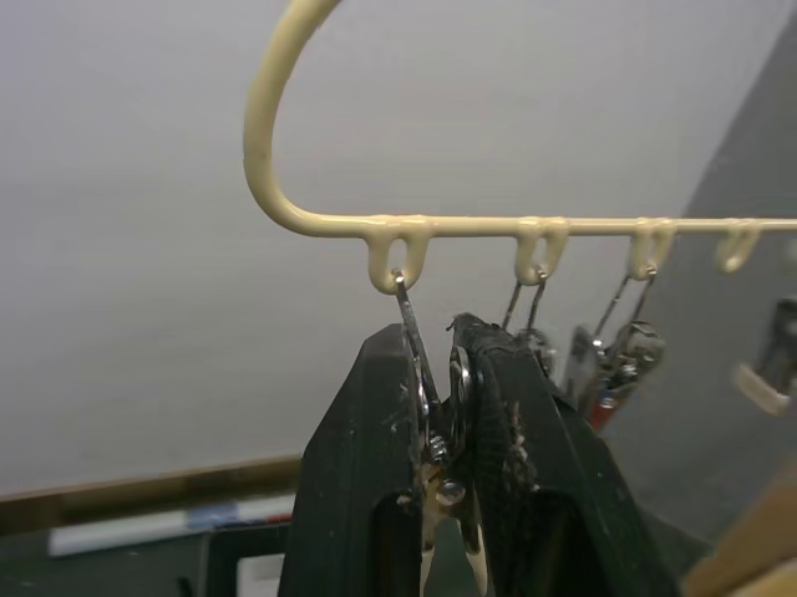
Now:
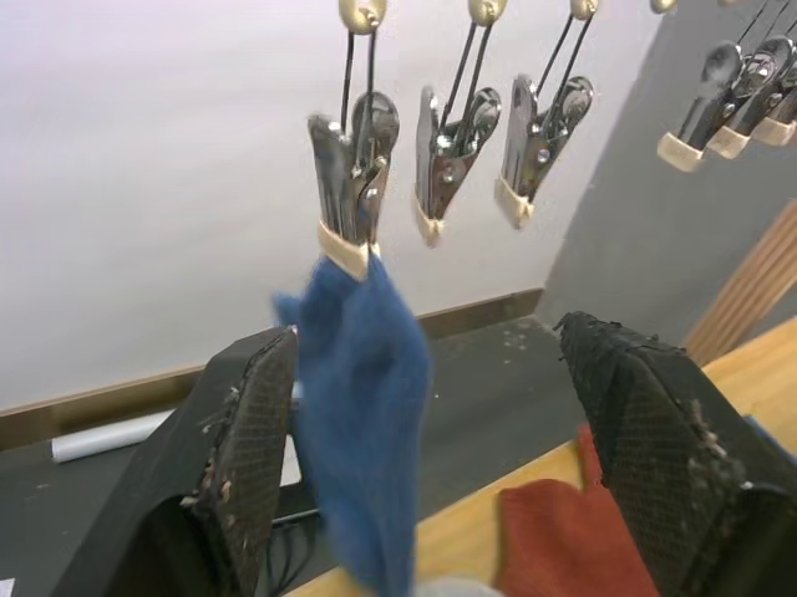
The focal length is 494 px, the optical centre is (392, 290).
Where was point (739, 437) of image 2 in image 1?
on the gripper
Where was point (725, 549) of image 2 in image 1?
on the gripper
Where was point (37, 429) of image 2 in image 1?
[40, 516]
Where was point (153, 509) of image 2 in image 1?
on the gripper
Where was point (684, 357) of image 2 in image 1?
on the gripper
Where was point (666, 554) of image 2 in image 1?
on the gripper
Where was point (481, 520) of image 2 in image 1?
out of view
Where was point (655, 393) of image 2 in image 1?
on the gripper
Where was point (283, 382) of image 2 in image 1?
on the gripper
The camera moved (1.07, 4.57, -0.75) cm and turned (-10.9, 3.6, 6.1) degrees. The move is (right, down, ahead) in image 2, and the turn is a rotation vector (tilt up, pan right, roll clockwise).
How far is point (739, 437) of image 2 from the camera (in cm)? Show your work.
In image 1: it moves with the camera, so can't triangulate
Estimated depth ≈ 6.0 cm
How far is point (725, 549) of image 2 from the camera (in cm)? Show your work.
In image 1: it moves with the camera, so can't triangulate
Estimated depth ≈ 5.8 cm
